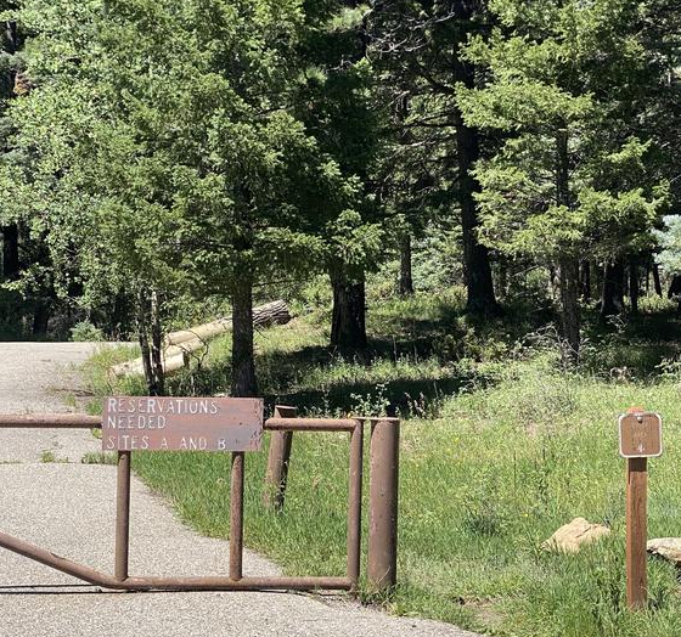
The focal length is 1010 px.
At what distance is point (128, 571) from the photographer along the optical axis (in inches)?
262

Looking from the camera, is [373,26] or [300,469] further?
[373,26]

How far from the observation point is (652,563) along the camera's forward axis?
6.28m

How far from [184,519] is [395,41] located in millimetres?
17459

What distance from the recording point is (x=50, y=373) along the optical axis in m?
23.1

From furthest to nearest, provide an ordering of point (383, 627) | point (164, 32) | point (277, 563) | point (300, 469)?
1. point (164, 32)
2. point (300, 469)
3. point (277, 563)
4. point (383, 627)

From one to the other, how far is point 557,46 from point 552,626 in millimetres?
14836

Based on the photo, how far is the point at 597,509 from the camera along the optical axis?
8.36m

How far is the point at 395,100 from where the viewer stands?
2483 cm

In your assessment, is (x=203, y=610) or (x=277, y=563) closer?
(x=203, y=610)

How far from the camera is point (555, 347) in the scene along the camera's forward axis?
19.2m

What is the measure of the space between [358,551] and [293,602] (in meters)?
0.51

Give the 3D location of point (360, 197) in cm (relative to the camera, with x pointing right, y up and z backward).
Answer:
(34, 203, -1699)

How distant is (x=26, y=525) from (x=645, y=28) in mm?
16893

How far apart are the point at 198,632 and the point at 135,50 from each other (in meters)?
13.2

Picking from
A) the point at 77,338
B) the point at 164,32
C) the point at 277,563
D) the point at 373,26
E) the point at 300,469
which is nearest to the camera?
the point at 277,563

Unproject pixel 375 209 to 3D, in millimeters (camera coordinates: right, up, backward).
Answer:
(605, 1902, -17676)

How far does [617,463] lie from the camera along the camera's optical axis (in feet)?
32.9

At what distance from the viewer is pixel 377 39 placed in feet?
76.0

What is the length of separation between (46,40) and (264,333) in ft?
36.1

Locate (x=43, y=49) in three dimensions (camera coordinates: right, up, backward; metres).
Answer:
(-6.01, 5.44, -20.42)

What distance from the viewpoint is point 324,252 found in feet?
51.9

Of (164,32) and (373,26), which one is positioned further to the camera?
(373,26)
